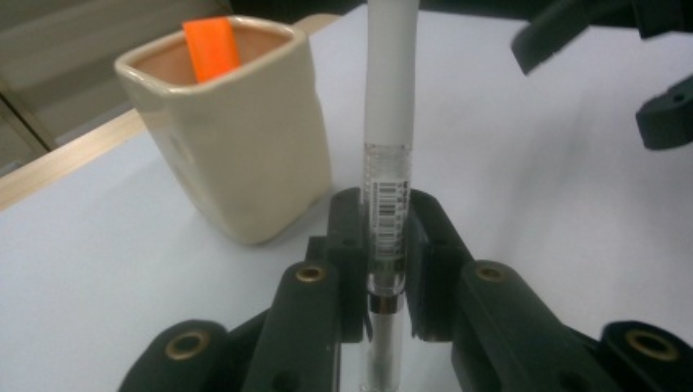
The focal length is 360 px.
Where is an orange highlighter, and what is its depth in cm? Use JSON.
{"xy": [210, 40], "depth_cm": 18.6}
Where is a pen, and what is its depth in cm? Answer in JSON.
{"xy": [388, 128], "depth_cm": 8.4}
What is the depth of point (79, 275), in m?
0.220
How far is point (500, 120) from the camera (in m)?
0.295
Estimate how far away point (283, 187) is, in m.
0.203
